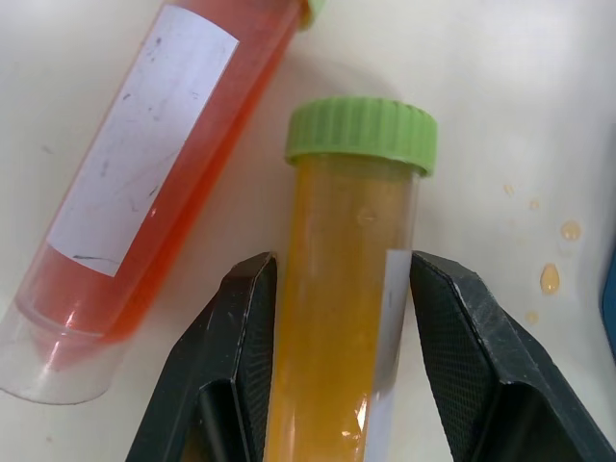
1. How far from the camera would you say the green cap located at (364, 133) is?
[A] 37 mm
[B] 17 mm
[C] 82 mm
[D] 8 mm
[C]
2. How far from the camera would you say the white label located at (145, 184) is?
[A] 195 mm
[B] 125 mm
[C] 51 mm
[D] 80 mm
[D]
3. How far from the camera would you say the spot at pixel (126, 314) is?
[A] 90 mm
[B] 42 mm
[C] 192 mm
[A]
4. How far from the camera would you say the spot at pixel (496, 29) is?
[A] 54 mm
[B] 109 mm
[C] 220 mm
[B]
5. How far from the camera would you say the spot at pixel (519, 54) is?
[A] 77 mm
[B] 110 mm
[B]
